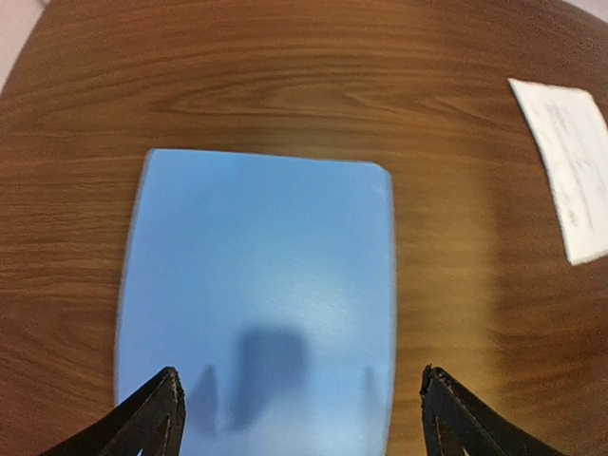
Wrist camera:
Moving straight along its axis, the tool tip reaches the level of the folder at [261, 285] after nine centimetres.
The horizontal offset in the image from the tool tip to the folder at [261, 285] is two centimetres left.
